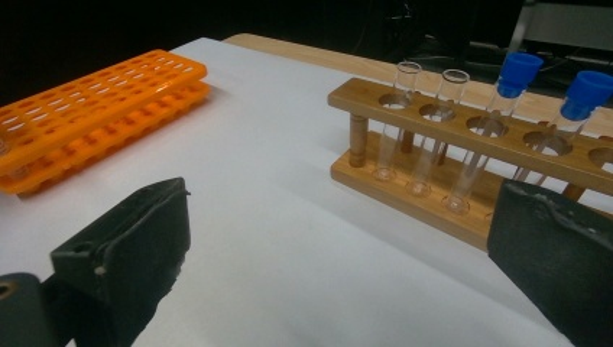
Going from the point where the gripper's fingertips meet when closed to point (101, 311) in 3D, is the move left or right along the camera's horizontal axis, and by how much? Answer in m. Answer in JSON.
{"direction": "left", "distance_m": 0.046}

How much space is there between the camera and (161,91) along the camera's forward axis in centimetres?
35.6

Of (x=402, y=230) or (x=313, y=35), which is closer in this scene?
(x=402, y=230)

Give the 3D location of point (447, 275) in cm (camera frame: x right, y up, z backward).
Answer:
(9.4, -6.8, -20.7)

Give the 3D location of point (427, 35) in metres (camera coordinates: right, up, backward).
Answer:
(0.783, 0.890, -2.022)

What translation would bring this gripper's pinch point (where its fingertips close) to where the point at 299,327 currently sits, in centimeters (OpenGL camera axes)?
(-1.3, -8.8, -7.9)

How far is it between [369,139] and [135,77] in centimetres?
30.1

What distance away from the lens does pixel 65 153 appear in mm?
320

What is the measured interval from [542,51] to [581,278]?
2198 mm

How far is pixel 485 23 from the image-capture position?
1.836 metres

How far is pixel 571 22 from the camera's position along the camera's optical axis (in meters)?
1.267

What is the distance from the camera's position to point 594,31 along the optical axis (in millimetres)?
1239

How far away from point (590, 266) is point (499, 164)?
25.0 cm

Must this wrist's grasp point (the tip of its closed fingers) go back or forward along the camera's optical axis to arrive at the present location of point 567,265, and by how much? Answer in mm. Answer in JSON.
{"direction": "back", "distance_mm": 47}

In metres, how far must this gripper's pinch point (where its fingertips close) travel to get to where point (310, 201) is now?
0.157

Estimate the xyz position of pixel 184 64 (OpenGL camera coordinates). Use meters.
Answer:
(-0.158, 0.141, -0.406)

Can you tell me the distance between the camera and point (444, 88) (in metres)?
0.187

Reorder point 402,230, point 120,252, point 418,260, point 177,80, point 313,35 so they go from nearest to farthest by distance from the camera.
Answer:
1. point 120,252
2. point 418,260
3. point 402,230
4. point 177,80
5. point 313,35

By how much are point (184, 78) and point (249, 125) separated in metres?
0.097

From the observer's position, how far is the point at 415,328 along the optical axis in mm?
185

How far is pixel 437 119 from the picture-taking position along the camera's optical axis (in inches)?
7.66

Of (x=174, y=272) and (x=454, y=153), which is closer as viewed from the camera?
(x=174, y=272)

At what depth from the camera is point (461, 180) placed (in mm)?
216

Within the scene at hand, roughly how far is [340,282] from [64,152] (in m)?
0.308

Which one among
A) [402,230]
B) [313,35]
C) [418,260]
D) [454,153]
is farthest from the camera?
[313,35]

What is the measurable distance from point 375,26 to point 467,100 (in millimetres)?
1245

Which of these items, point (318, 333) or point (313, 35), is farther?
point (313, 35)
